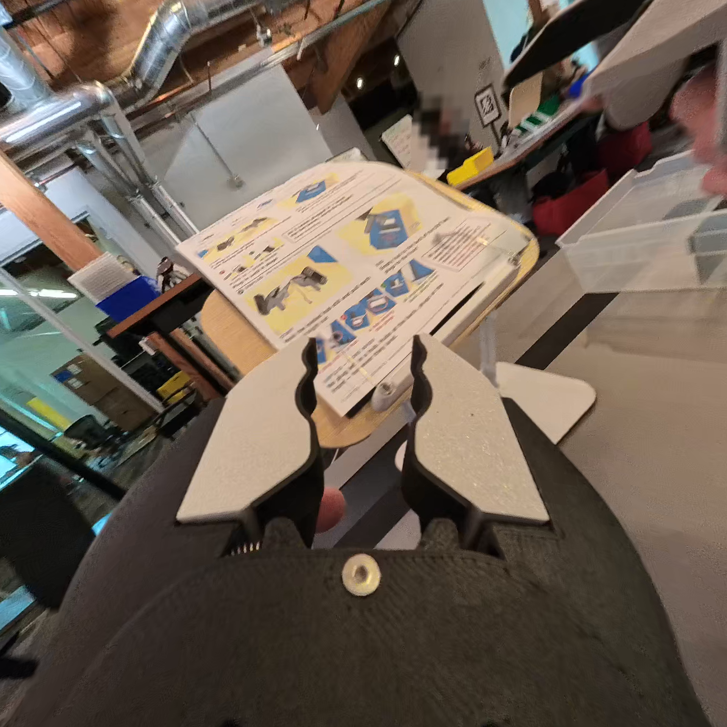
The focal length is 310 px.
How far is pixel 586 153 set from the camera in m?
2.60

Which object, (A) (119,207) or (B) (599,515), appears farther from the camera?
(A) (119,207)

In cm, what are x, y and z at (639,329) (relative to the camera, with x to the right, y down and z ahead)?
(34.3, -4.2, 37.8)

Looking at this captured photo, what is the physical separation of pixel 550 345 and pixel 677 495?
247 millimetres

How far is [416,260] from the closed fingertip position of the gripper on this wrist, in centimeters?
22.8

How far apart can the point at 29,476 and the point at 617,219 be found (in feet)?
4.92

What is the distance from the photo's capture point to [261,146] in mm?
3954

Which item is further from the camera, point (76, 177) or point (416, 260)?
point (76, 177)

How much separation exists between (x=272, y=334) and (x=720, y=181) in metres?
0.32

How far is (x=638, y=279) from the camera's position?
416mm

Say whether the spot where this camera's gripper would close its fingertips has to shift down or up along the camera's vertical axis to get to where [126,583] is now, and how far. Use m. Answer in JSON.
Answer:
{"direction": "down", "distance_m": 0.048}

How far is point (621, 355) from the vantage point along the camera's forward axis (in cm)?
36.5

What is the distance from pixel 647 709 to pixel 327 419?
23.8 centimetres

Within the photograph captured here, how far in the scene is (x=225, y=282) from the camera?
0.34m

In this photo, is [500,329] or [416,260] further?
[500,329]

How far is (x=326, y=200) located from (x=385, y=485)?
15.26 inches

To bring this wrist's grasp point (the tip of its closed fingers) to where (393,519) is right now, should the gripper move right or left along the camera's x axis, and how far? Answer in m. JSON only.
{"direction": "right", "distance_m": 0.035}

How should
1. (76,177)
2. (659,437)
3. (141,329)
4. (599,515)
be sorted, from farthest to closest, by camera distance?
(76,177) → (141,329) → (659,437) → (599,515)

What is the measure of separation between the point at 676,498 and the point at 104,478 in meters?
1.76

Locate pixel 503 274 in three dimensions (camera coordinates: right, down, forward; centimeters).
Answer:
(13.6, -8.7, 29.8)

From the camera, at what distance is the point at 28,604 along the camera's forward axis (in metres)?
2.50

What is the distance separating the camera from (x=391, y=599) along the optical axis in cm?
4.6

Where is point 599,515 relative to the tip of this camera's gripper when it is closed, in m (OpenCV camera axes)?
(0.047, 0.041, -0.081)

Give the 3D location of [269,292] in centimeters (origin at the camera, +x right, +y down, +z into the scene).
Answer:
(-10.0, -7.6, 32.7)

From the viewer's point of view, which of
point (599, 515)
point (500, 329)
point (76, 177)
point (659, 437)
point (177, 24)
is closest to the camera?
point (599, 515)

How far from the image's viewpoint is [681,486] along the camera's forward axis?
0.24m

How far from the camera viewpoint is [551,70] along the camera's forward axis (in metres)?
2.48
